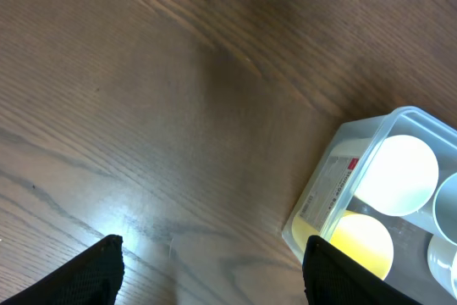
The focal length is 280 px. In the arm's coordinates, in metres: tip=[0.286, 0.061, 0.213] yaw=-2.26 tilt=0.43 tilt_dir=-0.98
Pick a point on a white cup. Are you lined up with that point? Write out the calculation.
White cup: pixel (447, 217)
Spot straight below the gripper: (183, 172)
Error right in the picture: about 0.257 m
Error up in the picture: about -0.035 m
Picture right, in the arm's axes = (cos(yaw), sin(yaw)) = (cos(-2.26), sin(-2.26)) = (-0.636, -0.772)
Picture up, in the arm's axes = (-sin(yaw), cos(yaw)) = (0.772, -0.636)
Move = error right * picture right + error up * picture up = 0.257 * (-0.636, -0.772) + (-0.035) * (0.772, -0.636) = (-0.190, -0.176) m
Target = tip + move = (0.286, 0.061) + (-0.190, -0.176) = (0.096, -0.115) m
Distance to move = sqrt((-0.190)^2 + (-0.176)^2) = 0.259 m
Lined up (within 0.02 m)? 0.259 >= 0.02, so no
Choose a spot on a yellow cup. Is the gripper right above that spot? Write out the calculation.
Yellow cup: pixel (362, 238)
Spot straight below the gripper: (183, 172)
Error right in the picture: about 0.165 m
Error up in the picture: about -0.052 m
Picture right, in the arm's axes = (cos(yaw), sin(yaw)) = (cos(-2.26), sin(-2.26)) = (-0.636, -0.772)
Picture up, in the arm's axes = (-sin(yaw), cos(yaw)) = (0.772, -0.636)
Move = error right * picture right + error up * picture up = 0.165 * (-0.636, -0.772) + (-0.052) * (0.772, -0.636) = (-0.145, -0.094) m
Target = tip + move = (0.286, 0.061) + (-0.145, -0.094) = (0.141, -0.033) m
Distance to move = sqrt((-0.145)^2 + (-0.094)^2) = 0.173 m
Lined up (within 0.02 m)? 0.173 >= 0.02, so no
